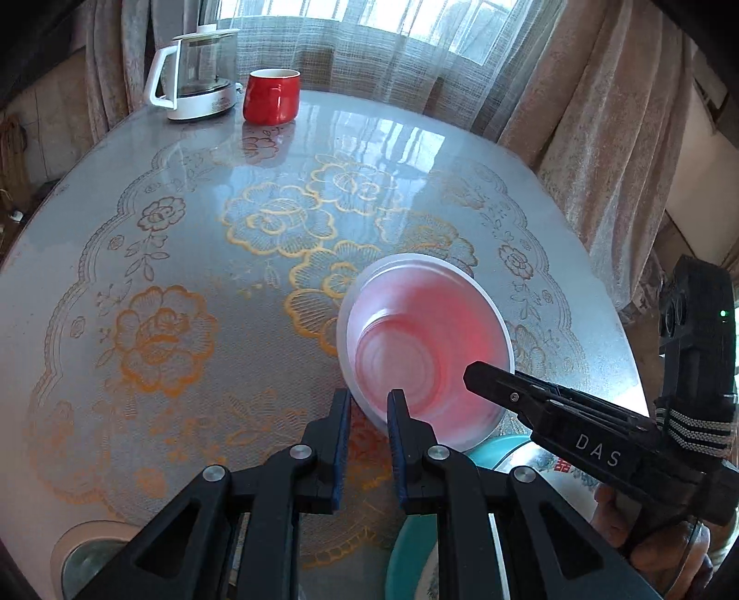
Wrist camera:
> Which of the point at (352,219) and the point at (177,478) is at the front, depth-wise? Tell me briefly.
Going with the point at (177,478).
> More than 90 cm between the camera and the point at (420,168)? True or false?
false
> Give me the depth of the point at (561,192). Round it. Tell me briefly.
I'd estimate 65 cm.
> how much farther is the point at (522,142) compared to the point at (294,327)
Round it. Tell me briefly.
The gap is 47 cm.
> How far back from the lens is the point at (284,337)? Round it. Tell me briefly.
About 19 cm from the camera.
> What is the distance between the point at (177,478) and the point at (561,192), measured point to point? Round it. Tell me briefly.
Around 101 cm.
